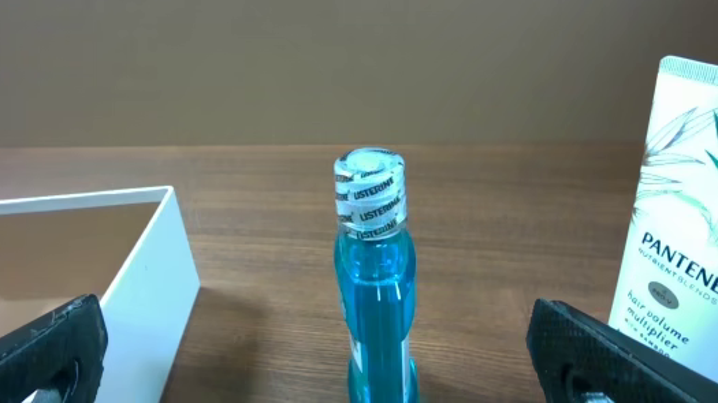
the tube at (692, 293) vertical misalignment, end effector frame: Down: 4 cm.
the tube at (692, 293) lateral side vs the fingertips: Right.
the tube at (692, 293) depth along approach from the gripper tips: 6 cm.
